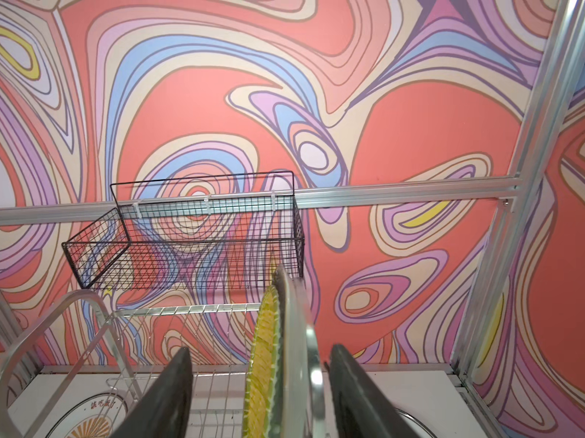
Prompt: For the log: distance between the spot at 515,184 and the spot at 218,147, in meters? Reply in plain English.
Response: The segment joining the spot at 515,184 and the spot at 218,147 has a length of 0.553 meters.

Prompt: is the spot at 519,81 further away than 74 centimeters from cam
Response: no

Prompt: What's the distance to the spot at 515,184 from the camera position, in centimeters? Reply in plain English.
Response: In this image, the depth of the spot at 515,184 is roughly 50.7 centimeters.

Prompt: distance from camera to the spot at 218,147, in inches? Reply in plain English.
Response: The range from the camera to the spot at 218,147 is 19.0 inches.

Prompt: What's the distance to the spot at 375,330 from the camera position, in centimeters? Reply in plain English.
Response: The distance between the lens and the spot at 375,330 is 67.1 centimeters.

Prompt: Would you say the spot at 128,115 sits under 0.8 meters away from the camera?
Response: yes

